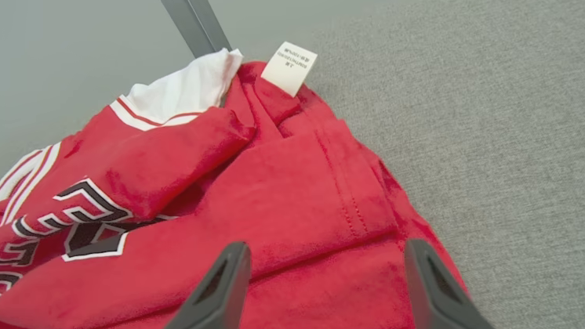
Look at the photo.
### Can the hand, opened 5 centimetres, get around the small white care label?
Yes.

